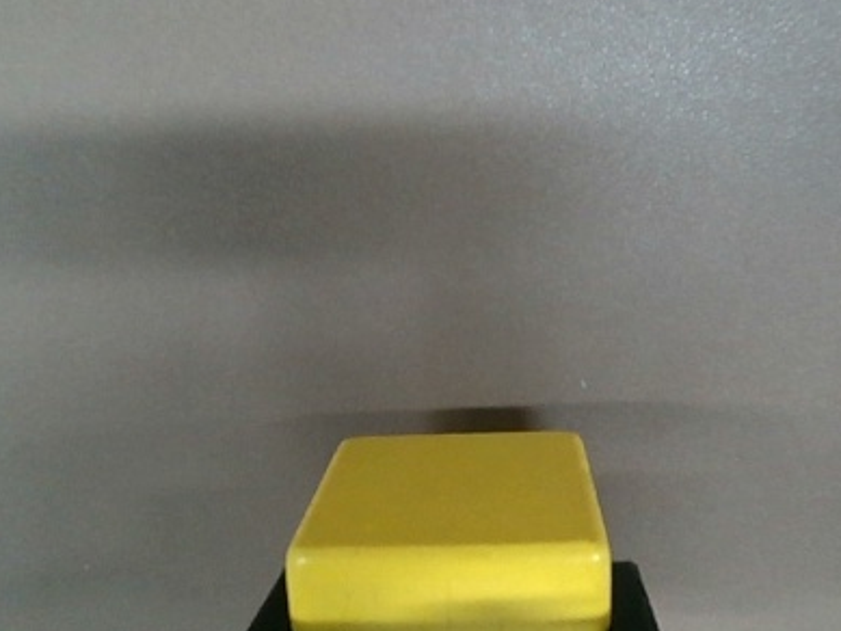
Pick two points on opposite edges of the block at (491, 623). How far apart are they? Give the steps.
Real size ≈ 4.7 cm
Endpoints: (295, 623), (606, 623)
Size in the image = 606 - 295 = 311 px
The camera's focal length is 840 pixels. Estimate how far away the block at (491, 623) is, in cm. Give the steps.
Distance from the camera = focal length · real size / size in the image = 840 · 4.7 / 311 = 12.7 cm
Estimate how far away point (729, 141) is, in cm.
17.2
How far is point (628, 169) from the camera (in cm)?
17.3
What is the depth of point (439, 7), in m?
0.165
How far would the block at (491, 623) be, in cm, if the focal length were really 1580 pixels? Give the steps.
Distance from the camera = focal length · real size / size in the image = 1580 · 4.7 / 311 = 23.9 cm
